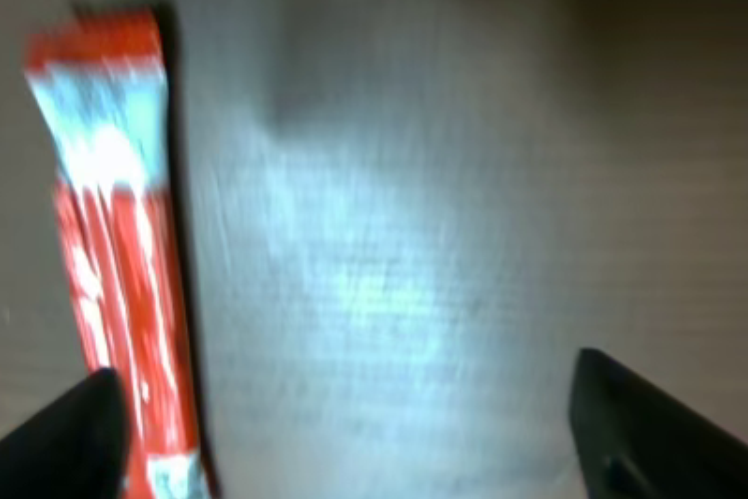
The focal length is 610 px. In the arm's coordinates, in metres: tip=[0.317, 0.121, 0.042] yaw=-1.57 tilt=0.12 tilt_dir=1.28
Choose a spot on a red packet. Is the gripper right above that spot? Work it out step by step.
Red packet: pixel (96, 62)
Going straight down, the gripper lands at: (361, 250)
Offset right in the image ≈ -0.057 m
Offset up in the image ≈ 0.043 m
Image right, in the arm's axes = (cos(yaw), sin(yaw)) = (cos(-1.57), sin(-1.57)) = (0.001, -1.000)
Image up, in the arm's axes = (-sin(yaw), cos(yaw)) = (1.000, 0.001)
Move = offset right × image right + offset up × image up = -0.057 × (0.001, -1.000) + 0.043 × (1.000, 0.001) = (0.043, 0.057) m
Target = tip + move = (0.317, 0.121) + (0.043, 0.057) = (0.360, 0.178) m
Length of the move = √(0.043² + 0.057²) = 0.071 m
Lined up (within 0.02 m)? 0.071 ≥ 0.02, so no
